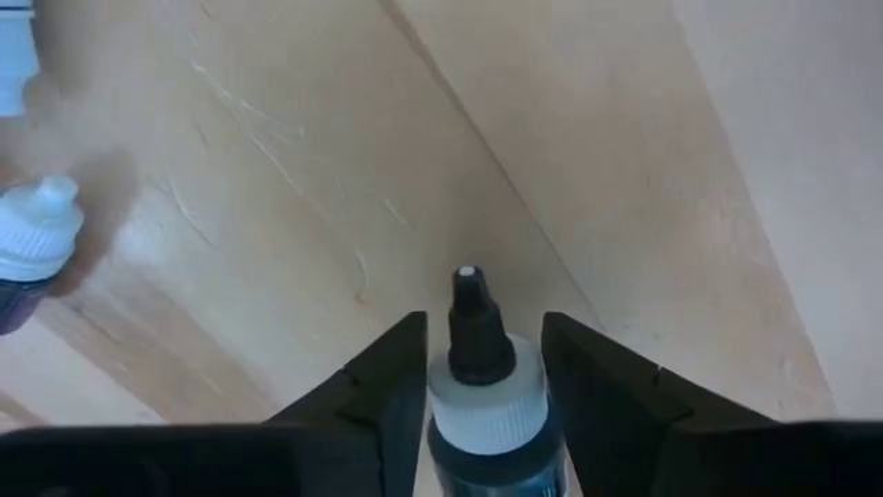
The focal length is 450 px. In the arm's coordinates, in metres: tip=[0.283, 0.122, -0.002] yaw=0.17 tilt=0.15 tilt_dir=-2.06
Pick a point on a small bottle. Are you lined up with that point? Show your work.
Small bottle: at (494, 430)
Where the gripper would land: (486, 327)
Offset right in the picture ≈ 0.002 m
Offset up in the picture ≈ -0.006 m
Picture right, in the arm's axes = (cos(yaw), sin(yaw)) = (cos(0.17), sin(0.17)) = (0.986, 0.169)
Picture up, in the arm's axes = (-sin(yaw), cos(yaw)) = (-0.169, 0.986)
Move = offset right × picture right + offset up × picture up = 0.002 × (0.986, 0.169) + (-0.006) × (-0.169, 0.986) = (0.003, -0.006) m
Goal = tip + move = (0.283, 0.122) + (0.003, -0.006) = (0.286, 0.116) m
Distance to move = √(0.003² + (-0.006)²) = 0.007 m
Lined up (within 0.02 m)? 0.007 < 0.02, so yes
